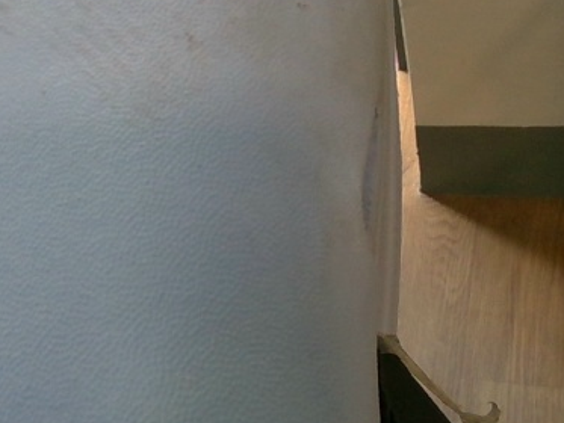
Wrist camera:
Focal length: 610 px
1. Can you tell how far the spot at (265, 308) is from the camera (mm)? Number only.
64
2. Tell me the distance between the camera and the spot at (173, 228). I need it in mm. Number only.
63
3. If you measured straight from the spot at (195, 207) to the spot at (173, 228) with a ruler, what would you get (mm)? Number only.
3
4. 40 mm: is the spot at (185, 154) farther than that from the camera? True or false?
True.
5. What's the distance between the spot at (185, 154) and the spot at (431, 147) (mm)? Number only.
604
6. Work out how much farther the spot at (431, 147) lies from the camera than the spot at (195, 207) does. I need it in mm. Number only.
578
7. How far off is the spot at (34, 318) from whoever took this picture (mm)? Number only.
63
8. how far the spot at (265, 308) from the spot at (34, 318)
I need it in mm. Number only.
24
